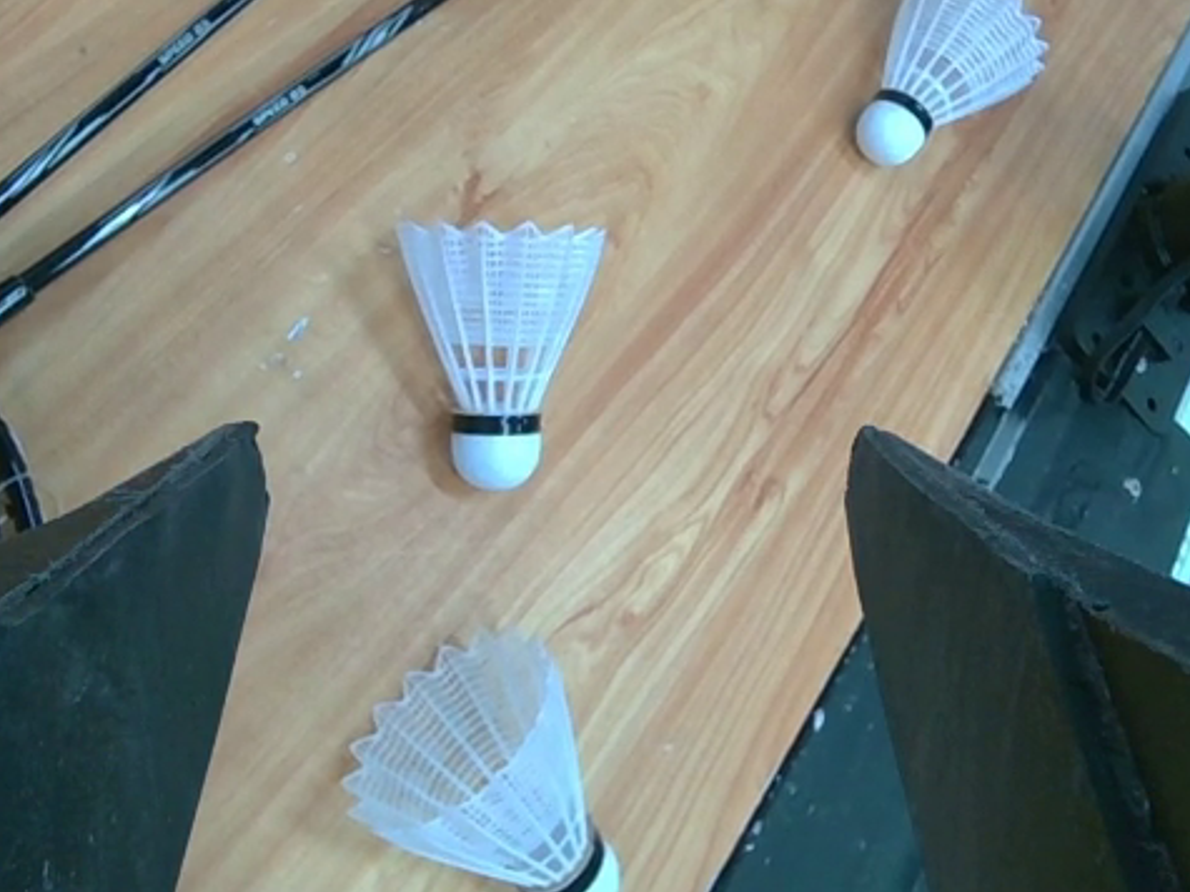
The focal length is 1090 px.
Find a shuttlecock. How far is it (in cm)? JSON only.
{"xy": [467, 780], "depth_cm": 26.4}
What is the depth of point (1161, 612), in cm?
8.6
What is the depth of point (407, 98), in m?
0.353
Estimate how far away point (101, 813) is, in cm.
9.7
